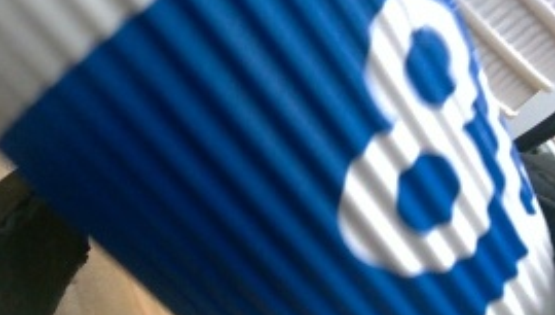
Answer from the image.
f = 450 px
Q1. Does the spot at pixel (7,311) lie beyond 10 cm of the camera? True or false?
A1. false

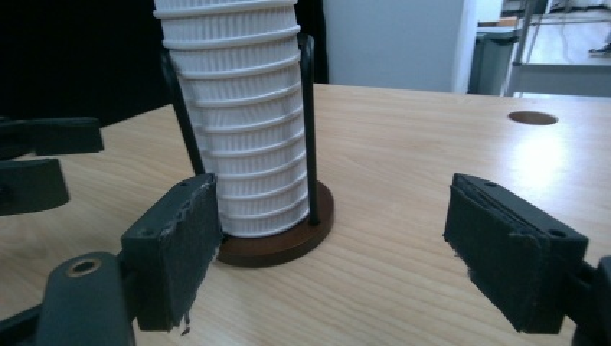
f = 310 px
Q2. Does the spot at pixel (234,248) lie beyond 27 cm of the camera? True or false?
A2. false

